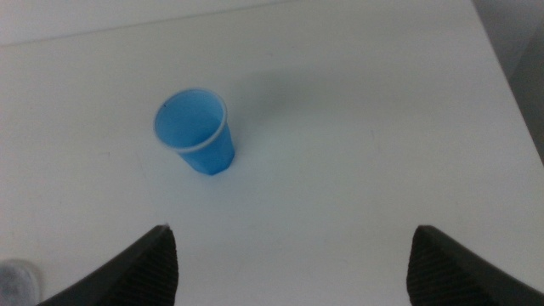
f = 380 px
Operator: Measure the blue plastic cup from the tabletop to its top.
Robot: Approximately 7.8 cm
